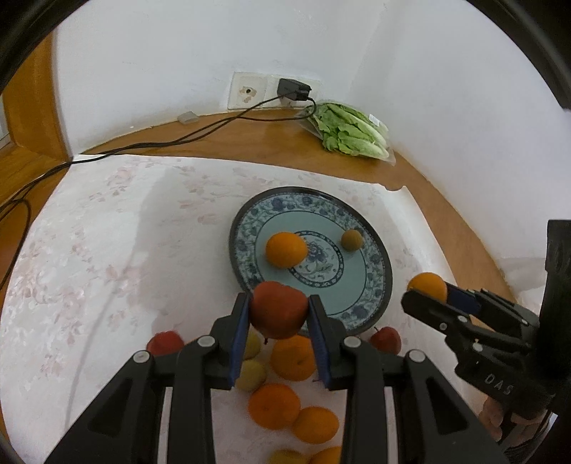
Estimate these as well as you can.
**From the camera's point of view, is the patterned plate or the red apple farther away?**
patterned plate

**Would the small yellowish fruit go between two walls 10 millimetres apart? (yes/no)**
No.

**Could you estimate how far the small yellowish fruit is from the camera in mm? No need to be exact.**
228

**Compute the depth of the cloth in camera coordinates. Answer in mm. No need to be exact.**
150

